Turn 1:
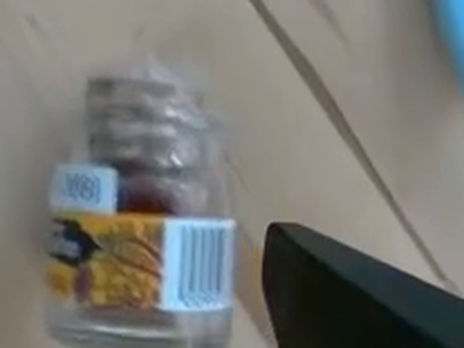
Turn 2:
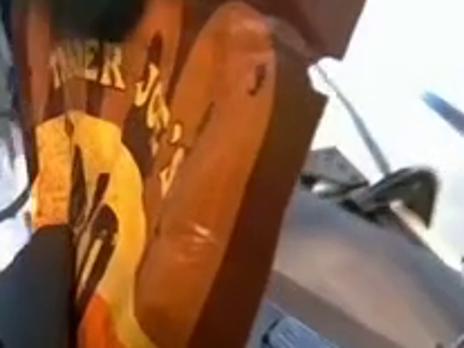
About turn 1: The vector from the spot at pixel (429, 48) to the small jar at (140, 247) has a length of 9.6 cm.
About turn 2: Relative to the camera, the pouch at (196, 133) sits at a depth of 6.3 cm.
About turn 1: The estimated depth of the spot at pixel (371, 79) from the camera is 19.6 cm.
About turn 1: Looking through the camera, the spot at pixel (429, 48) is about 19.8 cm away.
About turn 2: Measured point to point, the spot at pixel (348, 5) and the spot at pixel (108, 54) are 3.0 cm apart.
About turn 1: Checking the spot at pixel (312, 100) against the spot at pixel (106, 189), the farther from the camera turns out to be the spot at pixel (312, 100).
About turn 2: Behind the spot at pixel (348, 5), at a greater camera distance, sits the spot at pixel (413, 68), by 269.7 cm.
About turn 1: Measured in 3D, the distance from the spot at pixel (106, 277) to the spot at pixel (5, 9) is 8.0 cm.
